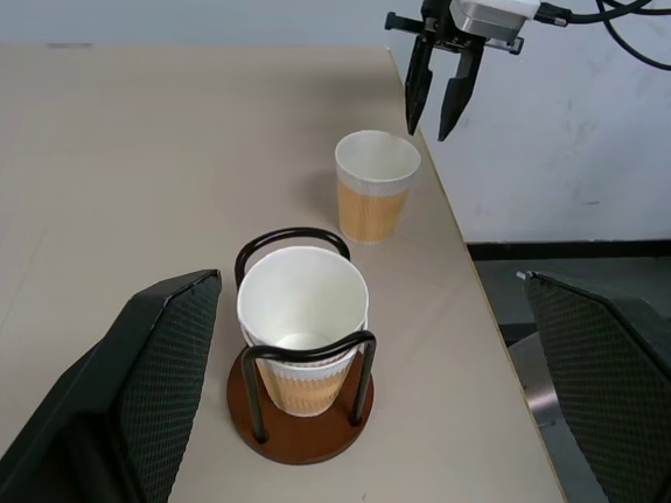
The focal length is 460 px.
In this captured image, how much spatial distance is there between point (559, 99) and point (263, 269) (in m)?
0.917

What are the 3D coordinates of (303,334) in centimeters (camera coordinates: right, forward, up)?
(-2.2, 31.4, -5.7)

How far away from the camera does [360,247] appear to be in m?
0.416

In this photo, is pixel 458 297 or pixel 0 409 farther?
pixel 458 297

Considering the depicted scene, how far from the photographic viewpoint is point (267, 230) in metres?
0.420

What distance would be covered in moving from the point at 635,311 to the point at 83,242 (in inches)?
16.53

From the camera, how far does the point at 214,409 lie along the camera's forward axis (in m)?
0.311

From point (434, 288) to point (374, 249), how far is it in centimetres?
6.4

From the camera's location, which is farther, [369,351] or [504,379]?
[504,379]

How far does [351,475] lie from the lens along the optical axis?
0.959ft

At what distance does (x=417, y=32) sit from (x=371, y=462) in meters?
0.324

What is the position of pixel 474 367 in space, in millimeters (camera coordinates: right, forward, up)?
(104, 348, -87)

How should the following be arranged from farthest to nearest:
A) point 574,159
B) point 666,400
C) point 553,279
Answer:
point 574,159, point 553,279, point 666,400

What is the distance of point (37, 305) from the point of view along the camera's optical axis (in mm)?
353

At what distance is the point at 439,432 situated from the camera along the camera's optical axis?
12.40 inches

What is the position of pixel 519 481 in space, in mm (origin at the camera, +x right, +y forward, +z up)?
(120, 298, -150)

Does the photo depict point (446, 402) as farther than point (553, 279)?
Yes

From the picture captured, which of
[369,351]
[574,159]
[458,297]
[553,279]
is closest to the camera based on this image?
[553,279]

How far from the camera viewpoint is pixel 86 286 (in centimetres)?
36.7

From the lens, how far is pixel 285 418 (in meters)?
0.303

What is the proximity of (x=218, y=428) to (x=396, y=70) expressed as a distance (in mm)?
504

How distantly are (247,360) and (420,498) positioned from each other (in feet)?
0.500

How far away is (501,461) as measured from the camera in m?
0.305
